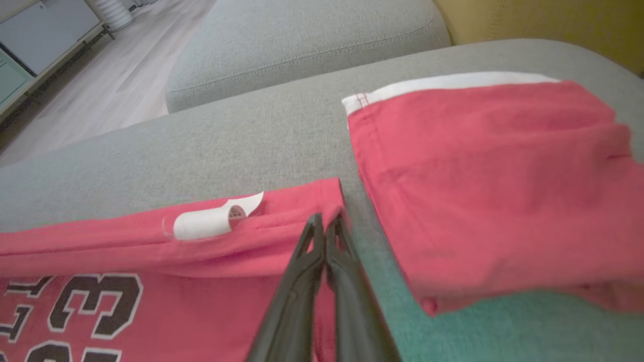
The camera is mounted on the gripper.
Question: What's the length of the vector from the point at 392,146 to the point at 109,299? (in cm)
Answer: 21.1 cm.

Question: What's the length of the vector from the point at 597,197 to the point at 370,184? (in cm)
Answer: 10.7 cm.

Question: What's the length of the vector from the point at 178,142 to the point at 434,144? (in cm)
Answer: 25.3 cm.

